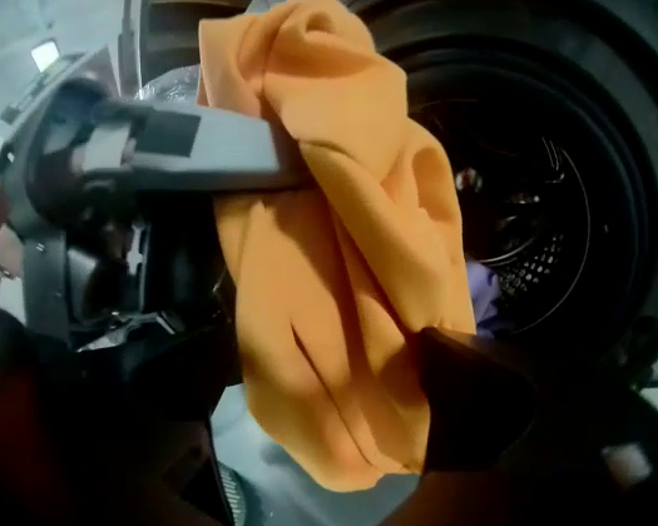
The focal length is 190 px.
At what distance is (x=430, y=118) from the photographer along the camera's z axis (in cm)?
39.2

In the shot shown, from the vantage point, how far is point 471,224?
0.476 meters

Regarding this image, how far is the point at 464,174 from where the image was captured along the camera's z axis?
445mm

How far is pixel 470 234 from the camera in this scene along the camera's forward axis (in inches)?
19.14

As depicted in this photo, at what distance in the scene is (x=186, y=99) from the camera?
33.9cm

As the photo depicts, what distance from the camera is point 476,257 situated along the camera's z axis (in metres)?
0.491

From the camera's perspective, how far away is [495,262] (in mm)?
451
